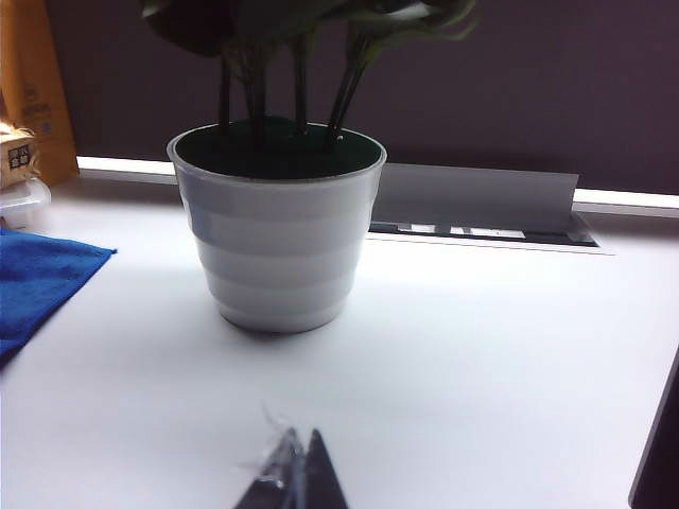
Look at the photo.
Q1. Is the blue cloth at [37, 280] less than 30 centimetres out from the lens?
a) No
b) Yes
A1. a

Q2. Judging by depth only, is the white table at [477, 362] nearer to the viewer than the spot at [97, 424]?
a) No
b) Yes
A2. a

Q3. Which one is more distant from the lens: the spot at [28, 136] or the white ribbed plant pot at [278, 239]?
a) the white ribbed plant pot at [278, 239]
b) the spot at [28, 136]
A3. b

